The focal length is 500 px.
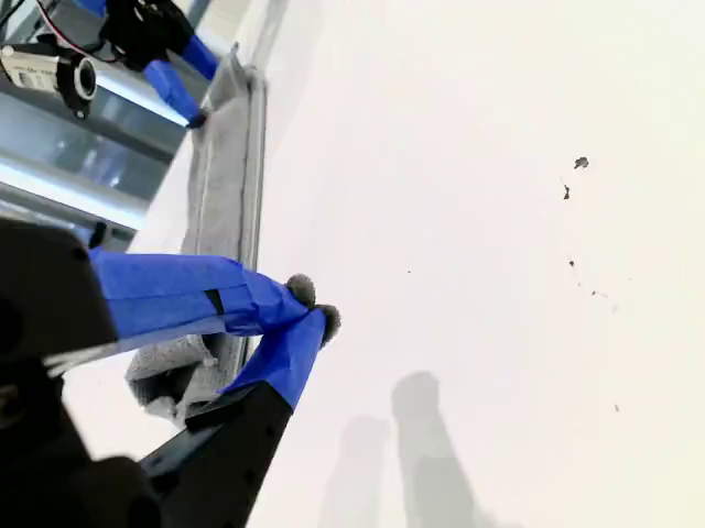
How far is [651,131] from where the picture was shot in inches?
4.52

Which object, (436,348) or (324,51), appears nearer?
(436,348)

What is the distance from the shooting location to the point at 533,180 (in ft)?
0.453

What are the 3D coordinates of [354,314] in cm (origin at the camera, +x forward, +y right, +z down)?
(18.7, -0.1, 1.9)

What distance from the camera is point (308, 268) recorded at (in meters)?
0.227

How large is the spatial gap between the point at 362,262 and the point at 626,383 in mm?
108

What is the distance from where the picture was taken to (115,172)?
1947 millimetres

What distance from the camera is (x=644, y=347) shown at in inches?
4.04

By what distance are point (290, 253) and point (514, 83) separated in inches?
5.29

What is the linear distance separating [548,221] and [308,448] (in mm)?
116

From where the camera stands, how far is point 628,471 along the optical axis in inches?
3.88

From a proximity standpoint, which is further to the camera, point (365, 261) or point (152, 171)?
point (152, 171)

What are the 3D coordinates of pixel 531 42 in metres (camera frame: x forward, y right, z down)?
(0.156, 0.055, -0.069)

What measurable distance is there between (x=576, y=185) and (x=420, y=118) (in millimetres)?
82

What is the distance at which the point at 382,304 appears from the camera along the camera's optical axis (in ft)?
0.576

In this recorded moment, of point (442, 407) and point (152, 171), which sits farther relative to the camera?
point (152, 171)

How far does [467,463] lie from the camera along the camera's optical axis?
12.8 centimetres
